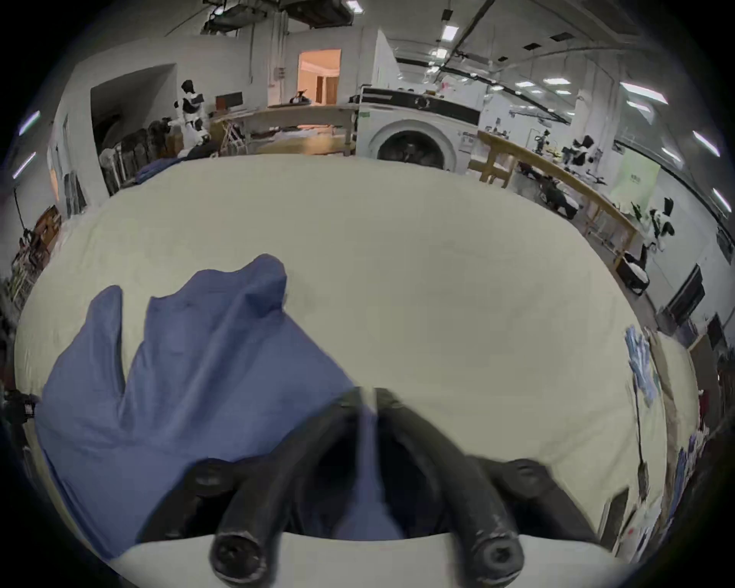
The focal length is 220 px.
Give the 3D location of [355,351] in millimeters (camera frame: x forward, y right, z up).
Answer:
(172, -10, -46)

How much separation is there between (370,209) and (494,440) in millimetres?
347

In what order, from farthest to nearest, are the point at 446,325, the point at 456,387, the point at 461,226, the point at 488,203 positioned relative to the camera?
the point at 488,203 → the point at 461,226 → the point at 446,325 → the point at 456,387

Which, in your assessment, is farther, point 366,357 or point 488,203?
point 488,203

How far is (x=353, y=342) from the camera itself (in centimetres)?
17.8

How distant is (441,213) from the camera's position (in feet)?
1.216

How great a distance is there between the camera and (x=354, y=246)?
10.53 inches

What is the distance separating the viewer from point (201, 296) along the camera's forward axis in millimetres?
150

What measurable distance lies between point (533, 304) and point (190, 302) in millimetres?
380

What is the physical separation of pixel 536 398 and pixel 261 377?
0.234 meters

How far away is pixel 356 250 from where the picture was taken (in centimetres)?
26.3

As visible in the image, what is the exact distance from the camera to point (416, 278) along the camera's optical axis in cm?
23.8

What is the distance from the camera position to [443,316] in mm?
206

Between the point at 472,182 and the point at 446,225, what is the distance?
380 millimetres

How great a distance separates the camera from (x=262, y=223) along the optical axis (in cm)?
28.8

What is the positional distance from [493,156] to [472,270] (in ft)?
3.413

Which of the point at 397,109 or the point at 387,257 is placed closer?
the point at 387,257

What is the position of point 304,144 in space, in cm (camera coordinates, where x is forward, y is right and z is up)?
(132.9, -46.8, 111.6)

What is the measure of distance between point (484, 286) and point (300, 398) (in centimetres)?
23.3

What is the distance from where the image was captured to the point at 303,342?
150 millimetres

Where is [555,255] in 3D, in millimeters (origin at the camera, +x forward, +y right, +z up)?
(343, 399, 82)

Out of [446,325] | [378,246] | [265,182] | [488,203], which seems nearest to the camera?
[446,325]

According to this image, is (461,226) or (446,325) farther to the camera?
(461,226)
